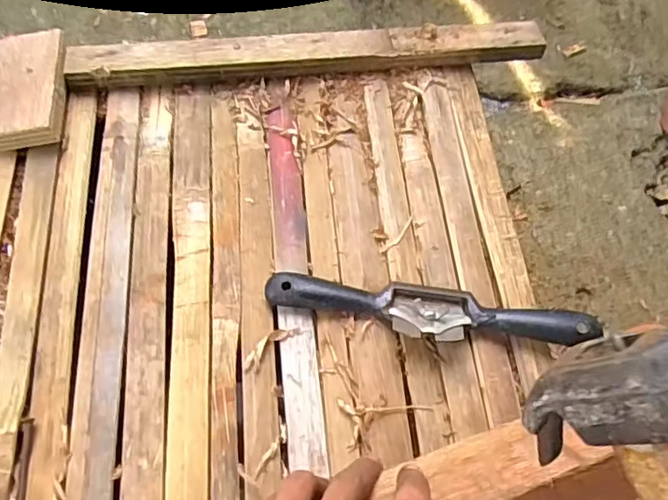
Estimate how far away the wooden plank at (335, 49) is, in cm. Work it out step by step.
Endpoints: (62, 67), (544, 40)
Physical size ≈ 37.0 cm
Apparent size = √((544 - 62)² + (67 - 40)²) = 483 px
Focal length ≈ 600 px
Distance from the camera = focal length × physical size / apparent size = 600 × 37.0 / 483 = 46.0 cm
